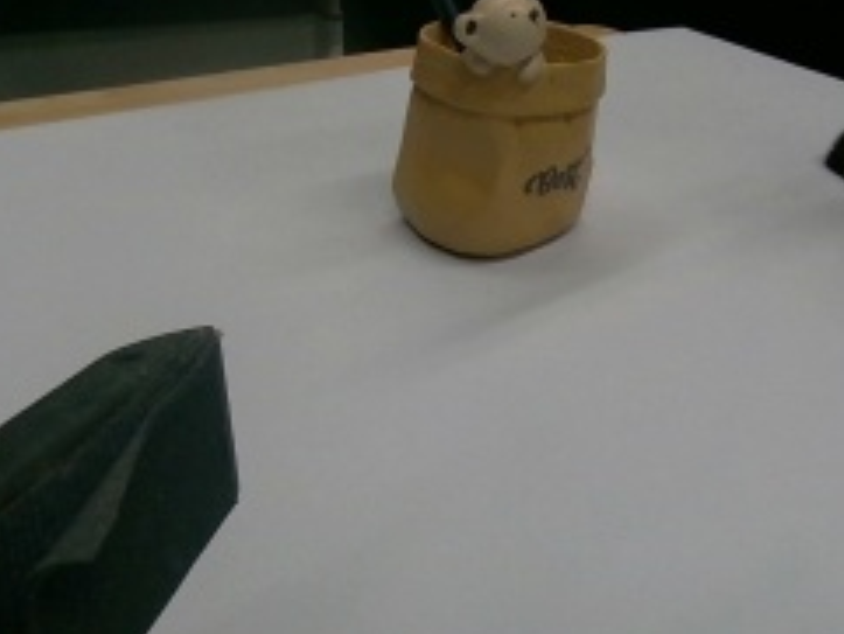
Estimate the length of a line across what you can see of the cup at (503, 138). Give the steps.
Real span ≈ 7.2 cm
Endpoints: (409, 123), (589, 153)
Span in pixels = √((589 - 409)² + (153 - 123)²) = 182 px
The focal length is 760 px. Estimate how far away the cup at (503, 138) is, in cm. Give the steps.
Distance = focal length × real span / span in pixels = 760 × 7.2 / 182 = 30.1 cm
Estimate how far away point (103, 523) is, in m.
0.06
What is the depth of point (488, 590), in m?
0.18
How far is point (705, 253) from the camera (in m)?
0.33
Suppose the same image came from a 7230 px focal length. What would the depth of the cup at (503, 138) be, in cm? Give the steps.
Distance = focal length × real span / span in pixels = 7230 × 7.2 / 182 = 286.0 cm
